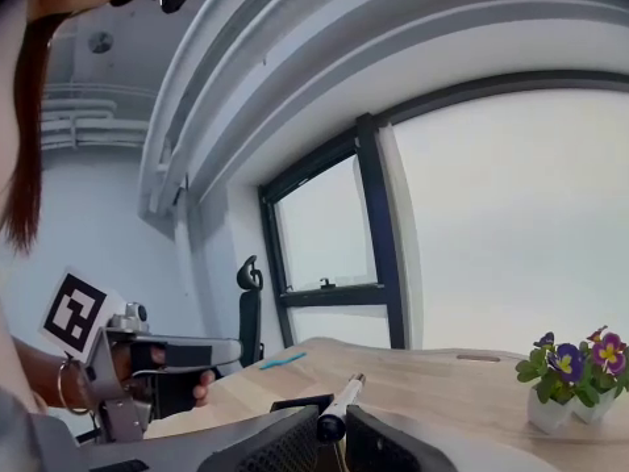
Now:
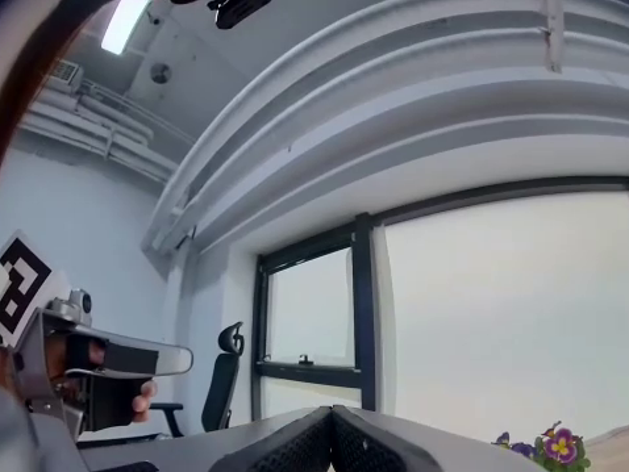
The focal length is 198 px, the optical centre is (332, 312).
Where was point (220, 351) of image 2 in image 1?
[241, 291]
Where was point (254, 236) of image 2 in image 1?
[249, 166]
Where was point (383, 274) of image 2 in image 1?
[396, 179]
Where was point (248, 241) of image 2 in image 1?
[243, 173]
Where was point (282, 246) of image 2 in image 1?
[281, 170]
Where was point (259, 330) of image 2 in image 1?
[276, 264]
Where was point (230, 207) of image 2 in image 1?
[216, 143]
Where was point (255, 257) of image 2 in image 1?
[256, 188]
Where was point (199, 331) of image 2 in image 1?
[218, 279]
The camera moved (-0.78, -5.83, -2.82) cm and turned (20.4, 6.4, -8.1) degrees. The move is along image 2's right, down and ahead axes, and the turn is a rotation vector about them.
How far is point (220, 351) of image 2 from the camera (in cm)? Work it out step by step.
In image 1: (241, 291)
Lens distortion: too large to triangulate
Depth ≈ 120.6 cm
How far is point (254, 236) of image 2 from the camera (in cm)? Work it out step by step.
In image 1: (249, 166)
Lens distortion: too large to triangulate
Depth ≈ 123.5 cm
